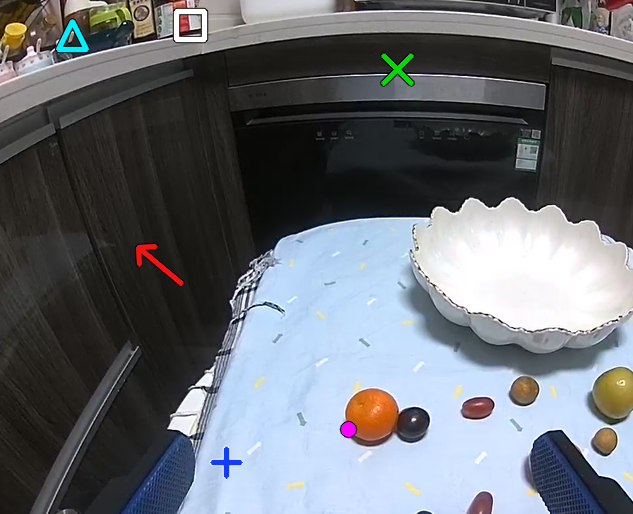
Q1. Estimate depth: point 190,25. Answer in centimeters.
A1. 72.3 cm.

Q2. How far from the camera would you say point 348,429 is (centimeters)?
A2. 33.2 cm.

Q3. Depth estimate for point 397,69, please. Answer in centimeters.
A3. 65.3 cm.

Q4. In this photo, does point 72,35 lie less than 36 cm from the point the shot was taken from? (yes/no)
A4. No.

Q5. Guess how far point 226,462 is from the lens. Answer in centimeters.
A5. 31.1 cm.

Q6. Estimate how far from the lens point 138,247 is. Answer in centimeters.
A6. 56.7 cm.

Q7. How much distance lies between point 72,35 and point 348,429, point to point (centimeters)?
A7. 86.3 cm.

